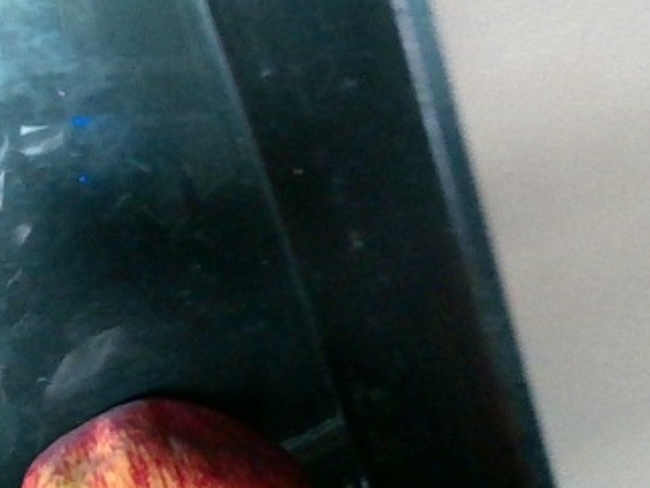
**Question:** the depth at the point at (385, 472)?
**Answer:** approximately 18.9 cm

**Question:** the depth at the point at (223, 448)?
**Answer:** approximately 15.2 cm

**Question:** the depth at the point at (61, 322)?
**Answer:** approximately 18.1 cm

